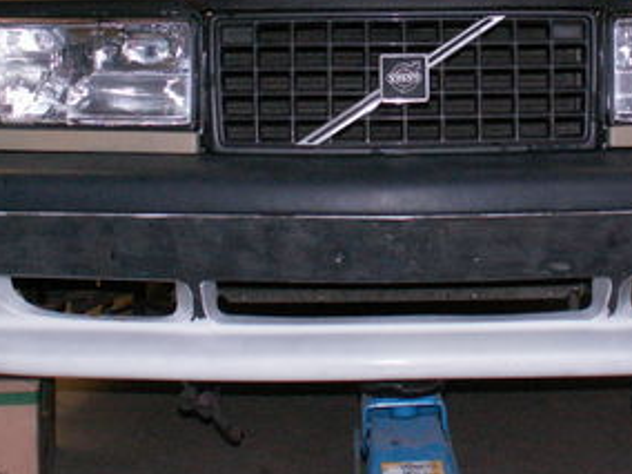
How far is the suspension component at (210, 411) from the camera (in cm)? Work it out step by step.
Opposite edges: (178, 395), (244, 435)
Physical size ≈ 13.5 cm
Size in the image = √((244 - 178)² + (435 - 395)²) = 77 px
Focal length ≈ 1440 px
Distance = focal length · physical size / size in the image = 1440 · 13.5 / 77 = 252.5 cm
